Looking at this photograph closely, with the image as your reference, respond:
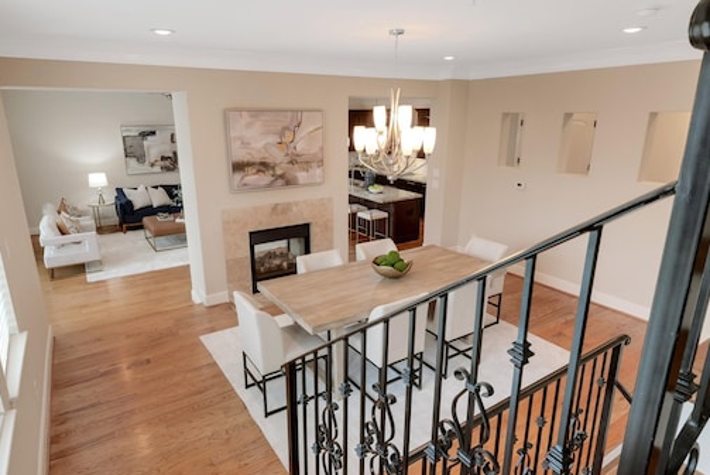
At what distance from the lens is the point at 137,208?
826 centimetres

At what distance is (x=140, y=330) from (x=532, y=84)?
5.32 metres

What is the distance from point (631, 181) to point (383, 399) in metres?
4.41

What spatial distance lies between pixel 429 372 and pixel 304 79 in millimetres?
3506

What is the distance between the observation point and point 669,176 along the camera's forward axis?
4.98 metres

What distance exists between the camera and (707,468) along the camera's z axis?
44.4 inches

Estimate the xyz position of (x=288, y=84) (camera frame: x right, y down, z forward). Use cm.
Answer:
(-77, -176, 504)

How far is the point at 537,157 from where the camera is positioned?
18.1ft

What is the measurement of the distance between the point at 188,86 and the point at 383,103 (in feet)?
16.2

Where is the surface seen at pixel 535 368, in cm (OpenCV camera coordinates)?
(160, 116, 390)

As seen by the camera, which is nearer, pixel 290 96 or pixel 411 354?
pixel 411 354

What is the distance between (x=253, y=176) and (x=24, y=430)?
328cm

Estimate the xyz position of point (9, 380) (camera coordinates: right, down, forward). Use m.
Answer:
(-1.85, 0.77, 2.31)

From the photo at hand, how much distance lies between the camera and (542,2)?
2669 mm

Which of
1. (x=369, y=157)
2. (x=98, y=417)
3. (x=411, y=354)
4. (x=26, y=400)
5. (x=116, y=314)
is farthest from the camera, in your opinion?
(x=116, y=314)

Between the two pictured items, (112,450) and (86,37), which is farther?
(86,37)

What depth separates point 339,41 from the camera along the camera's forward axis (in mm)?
3919

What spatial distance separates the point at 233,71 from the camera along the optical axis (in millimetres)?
4677

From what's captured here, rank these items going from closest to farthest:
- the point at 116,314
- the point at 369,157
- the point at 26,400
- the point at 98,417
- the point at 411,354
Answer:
the point at 411,354
the point at 26,400
the point at 98,417
the point at 369,157
the point at 116,314

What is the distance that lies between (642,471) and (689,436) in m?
0.22

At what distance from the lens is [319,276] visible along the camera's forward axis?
3.90m

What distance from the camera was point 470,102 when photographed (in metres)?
6.19

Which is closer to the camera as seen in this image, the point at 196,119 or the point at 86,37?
the point at 86,37
